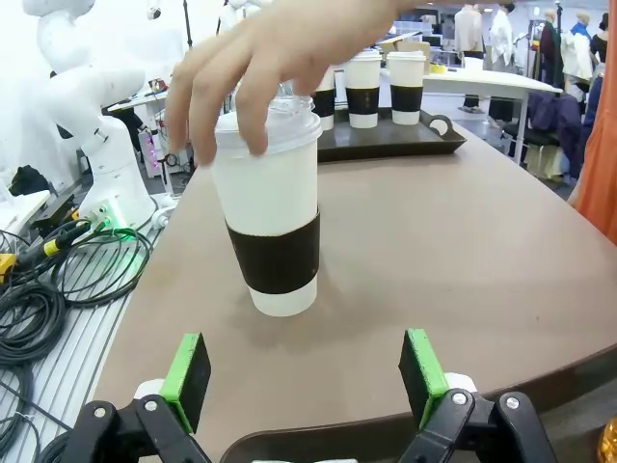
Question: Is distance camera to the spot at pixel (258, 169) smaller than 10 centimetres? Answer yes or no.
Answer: No

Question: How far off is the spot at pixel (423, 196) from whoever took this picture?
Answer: 47.1 centimetres

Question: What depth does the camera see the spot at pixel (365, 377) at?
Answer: 24.2 centimetres

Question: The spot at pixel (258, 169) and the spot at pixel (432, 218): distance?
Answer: 27.7 centimetres

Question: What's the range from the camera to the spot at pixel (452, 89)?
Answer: 172.2 centimetres

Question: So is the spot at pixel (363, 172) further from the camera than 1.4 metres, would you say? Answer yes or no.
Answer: No

